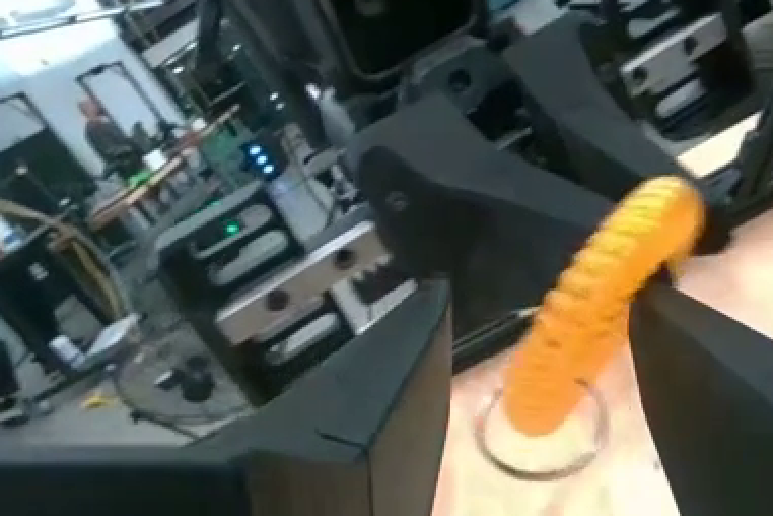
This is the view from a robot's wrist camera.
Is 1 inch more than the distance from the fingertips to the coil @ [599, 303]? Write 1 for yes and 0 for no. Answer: 1
